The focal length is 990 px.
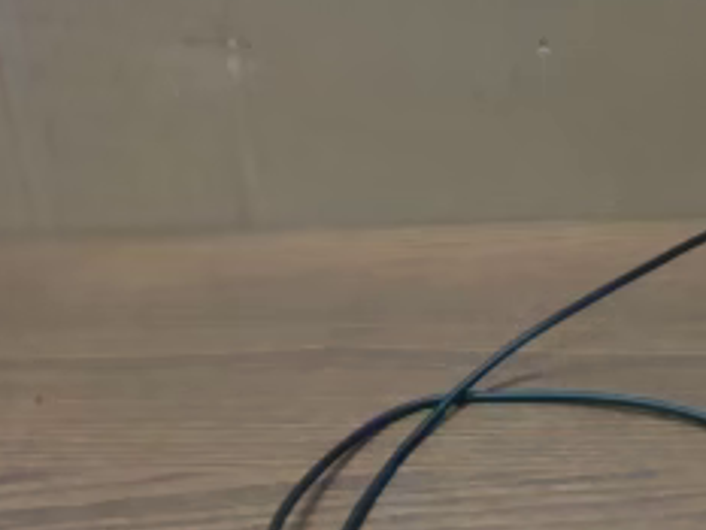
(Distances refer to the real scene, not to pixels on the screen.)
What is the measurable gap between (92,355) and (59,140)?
195 millimetres

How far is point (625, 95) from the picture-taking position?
588mm

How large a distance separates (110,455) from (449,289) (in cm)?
20.5

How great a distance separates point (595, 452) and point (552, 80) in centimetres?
26.8

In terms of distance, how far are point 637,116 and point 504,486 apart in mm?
292

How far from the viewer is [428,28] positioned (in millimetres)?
593

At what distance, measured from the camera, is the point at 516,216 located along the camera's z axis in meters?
0.634

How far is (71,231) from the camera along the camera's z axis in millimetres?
688

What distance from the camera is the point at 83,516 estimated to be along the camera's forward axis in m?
0.411

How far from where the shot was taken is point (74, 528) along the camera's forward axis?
0.406m

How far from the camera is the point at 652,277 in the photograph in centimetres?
54.3

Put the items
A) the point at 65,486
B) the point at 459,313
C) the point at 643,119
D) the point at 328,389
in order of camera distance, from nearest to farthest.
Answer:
the point at 65,486 < the point at 328,389 < the point at 459,313 < the point at 643,119

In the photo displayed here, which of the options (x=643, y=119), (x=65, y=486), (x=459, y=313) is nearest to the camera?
(x=65, y=486)

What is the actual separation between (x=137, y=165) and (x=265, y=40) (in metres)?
0.124

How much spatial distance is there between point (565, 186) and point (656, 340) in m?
0.167

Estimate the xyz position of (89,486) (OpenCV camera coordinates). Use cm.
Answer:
(-10.9, 9.3, 43.0)

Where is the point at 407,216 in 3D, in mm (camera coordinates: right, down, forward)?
(38, -32, 647)

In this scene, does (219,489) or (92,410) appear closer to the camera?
(219,489)

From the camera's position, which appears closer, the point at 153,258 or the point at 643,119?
the point at 643,119

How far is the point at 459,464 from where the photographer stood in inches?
16.18

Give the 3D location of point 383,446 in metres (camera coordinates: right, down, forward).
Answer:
(0.014, 0.078, 0.428)

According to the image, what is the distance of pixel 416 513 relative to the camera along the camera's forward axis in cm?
38.7

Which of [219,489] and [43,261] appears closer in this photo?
[219,489]
